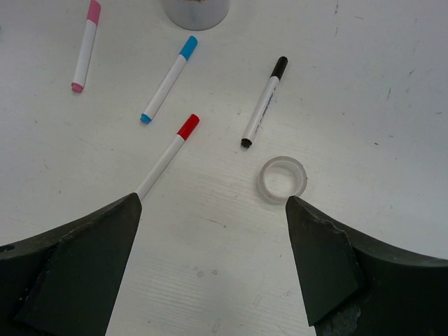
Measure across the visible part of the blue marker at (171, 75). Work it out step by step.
Real size ≈ 12.3 cm
Edge pixels: (143, 122), (195, 37)
Size in pixels = √((195 - 143)² + (122 - 37)²) = 100 px
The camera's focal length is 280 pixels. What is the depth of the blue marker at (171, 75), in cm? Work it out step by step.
Depth = focal length × real size / size in pixels = 280 × 12.3 / 100 = 34.4 cm
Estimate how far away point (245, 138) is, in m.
0.31
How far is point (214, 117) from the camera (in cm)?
32.1
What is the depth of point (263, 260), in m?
0.29
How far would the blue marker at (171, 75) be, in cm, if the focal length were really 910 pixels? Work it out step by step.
Depth = focal length × real size / size in pixels = 910 × 12.3 / 100 = 111.9 cm
